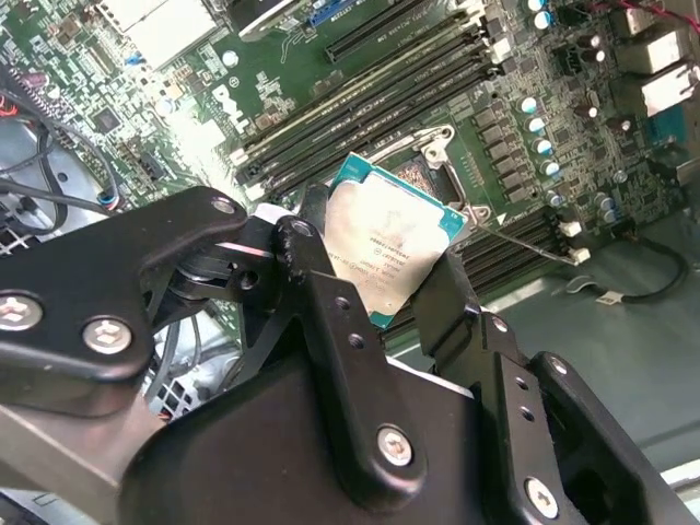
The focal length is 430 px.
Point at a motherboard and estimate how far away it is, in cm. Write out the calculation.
Location: (518, 109)
Endpoints: (77, 127), (692, 127)
Size in the image = 692 - 77 = 615 px
Actual size ~ 34.2 cm
Depth = focal length * actual size / size in the image = 430 * 34.2 / 615 = 23.9 cm
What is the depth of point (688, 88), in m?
0.21
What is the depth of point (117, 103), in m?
0.24
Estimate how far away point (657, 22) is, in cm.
21.1
